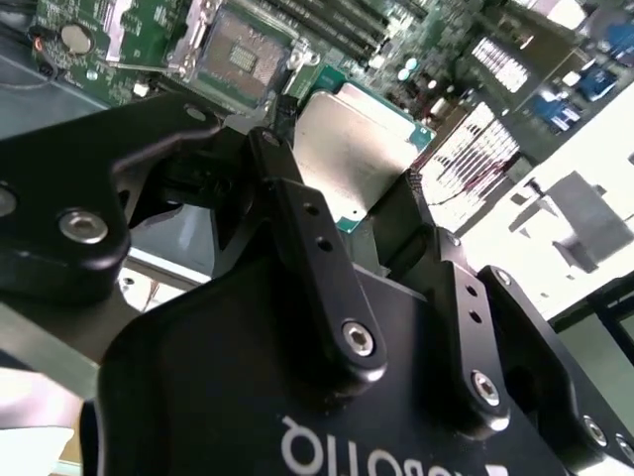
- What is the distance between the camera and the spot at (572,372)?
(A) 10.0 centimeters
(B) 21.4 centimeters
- A
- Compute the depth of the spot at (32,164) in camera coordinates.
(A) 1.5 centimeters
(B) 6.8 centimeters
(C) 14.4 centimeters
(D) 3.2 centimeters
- B
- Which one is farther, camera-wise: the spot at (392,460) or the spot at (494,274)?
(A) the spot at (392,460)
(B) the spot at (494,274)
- B
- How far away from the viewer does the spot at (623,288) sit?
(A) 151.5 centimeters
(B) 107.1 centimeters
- A
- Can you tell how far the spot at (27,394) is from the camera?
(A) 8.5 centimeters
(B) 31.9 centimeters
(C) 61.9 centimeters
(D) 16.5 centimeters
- B
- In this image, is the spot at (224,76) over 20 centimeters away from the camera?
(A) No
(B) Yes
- B
